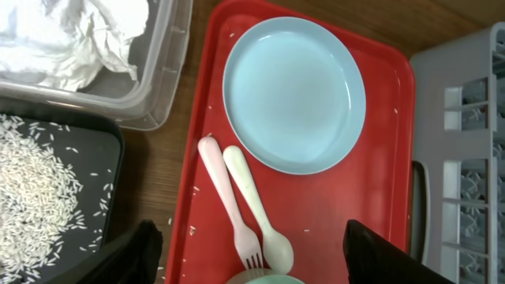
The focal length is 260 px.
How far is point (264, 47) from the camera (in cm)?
30.6
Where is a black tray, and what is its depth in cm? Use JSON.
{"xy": [93, 136], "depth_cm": 24.5}
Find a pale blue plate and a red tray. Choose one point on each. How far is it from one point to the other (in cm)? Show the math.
Pale blue plate: at (293, 89), depth: about 31.5 cm
Red tray: at (360, 192), depth: about 33.4 cm
Offset across the image: about 15.8 cm
Depth offset = 33.4 - 31.5 = 1.9 cm
Distance = sqrt(offset across the image^2 + depth offset^2) = sqrt(15.8^2 + 1.9^2) = 15.9 cm
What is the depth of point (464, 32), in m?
0.434
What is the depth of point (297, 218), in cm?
30.3
